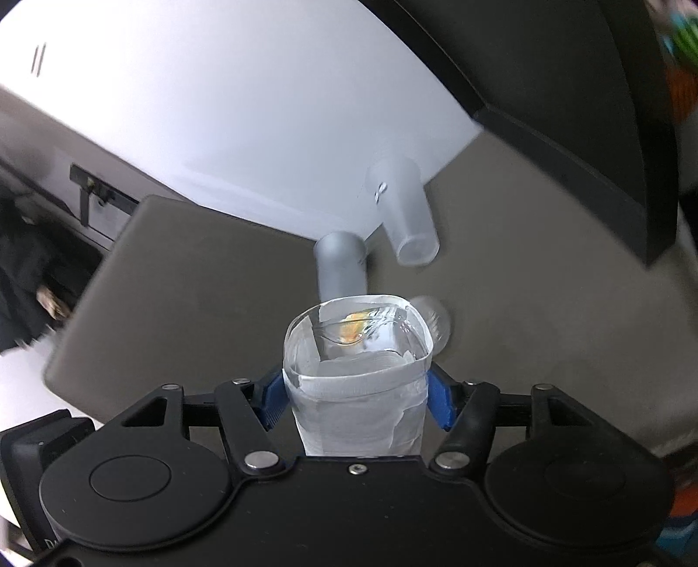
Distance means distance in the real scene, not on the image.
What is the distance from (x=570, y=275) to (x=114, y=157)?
0.752m

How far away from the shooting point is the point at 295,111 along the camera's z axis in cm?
43.8

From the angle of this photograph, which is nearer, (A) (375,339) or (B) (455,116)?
(A) (375,339)

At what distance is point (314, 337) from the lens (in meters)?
0.152

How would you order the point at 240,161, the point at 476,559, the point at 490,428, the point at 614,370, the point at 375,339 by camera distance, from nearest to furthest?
the point at 476,559
the point at 490,428
the point at 375,339
the point at 614,370
the point at 240,161

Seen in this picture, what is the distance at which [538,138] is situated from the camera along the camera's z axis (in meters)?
0.307

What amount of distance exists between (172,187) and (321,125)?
325mm

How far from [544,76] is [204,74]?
45.7 centimetres

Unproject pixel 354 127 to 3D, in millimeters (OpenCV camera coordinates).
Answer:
(-5, -255, 460)

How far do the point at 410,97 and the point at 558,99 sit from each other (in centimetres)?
26.5

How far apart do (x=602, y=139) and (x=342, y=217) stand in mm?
484

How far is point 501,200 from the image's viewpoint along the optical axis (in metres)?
0.341

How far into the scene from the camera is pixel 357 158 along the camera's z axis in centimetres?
50.7

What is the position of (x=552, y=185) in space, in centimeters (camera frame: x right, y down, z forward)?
(20.6, -11.3, 28.6)

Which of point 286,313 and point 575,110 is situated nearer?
point 575,110

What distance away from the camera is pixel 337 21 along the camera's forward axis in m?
0.323

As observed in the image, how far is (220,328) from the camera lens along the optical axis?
1.371 feet

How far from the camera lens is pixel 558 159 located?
277 millimetres

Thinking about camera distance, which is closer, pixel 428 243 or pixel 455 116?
pixel 428 243

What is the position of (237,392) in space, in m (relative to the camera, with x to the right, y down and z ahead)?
(-0.036, 0.030, 0.090)

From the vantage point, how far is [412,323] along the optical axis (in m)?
0.140

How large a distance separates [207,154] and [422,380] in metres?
0.549

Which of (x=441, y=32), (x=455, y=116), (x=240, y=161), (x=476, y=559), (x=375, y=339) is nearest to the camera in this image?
(x=476, y=559)
